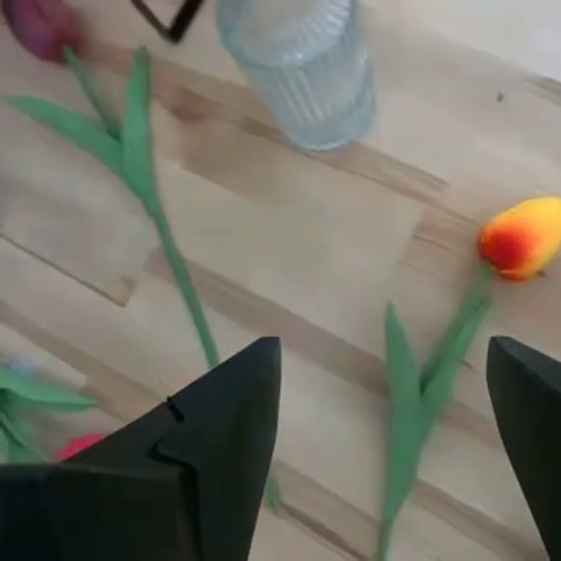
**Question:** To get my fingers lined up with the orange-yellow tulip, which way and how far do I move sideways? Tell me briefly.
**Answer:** 2.9 inches right.

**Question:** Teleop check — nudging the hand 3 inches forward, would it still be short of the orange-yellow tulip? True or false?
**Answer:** true

